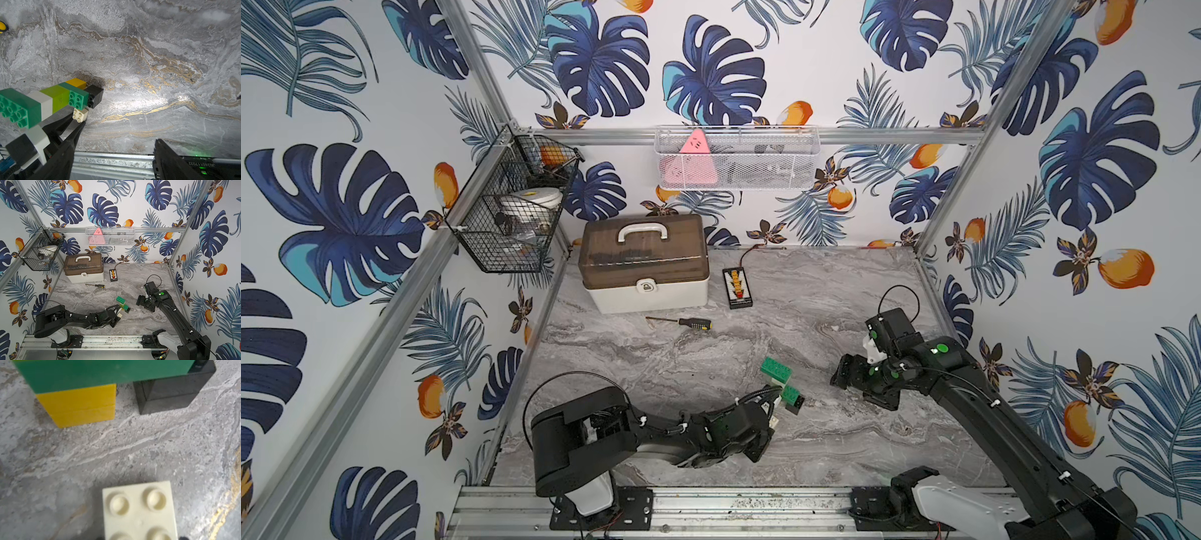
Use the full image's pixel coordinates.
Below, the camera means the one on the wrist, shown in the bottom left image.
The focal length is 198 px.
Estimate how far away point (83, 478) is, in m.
0.104
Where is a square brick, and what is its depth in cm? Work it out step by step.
Location: (139, 525)
Opposite edges: (104, 530), (176, 521)
Apparent size = √((176 − 104)² + (530 − 521)²) = 73 px
Actual size ≈ 3.2 cm
Depth = focal length × actual size / apparent size = 198 × 3.2 / 73 = 8.7 cm
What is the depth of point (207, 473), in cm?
11.8
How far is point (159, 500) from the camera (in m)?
0.091
